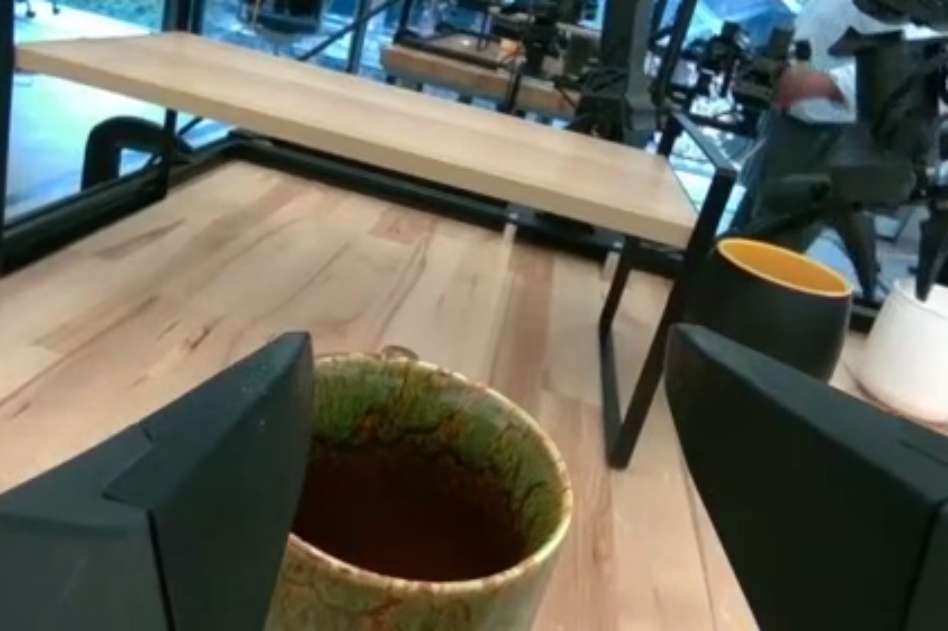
Along the approach direction, how far is the dark mug past the fingertips? Roughly is fine.
317 mm from the fingertips.

distance left right from fingers to the dark mug? Roughly is fine.
It's 207 mm right.

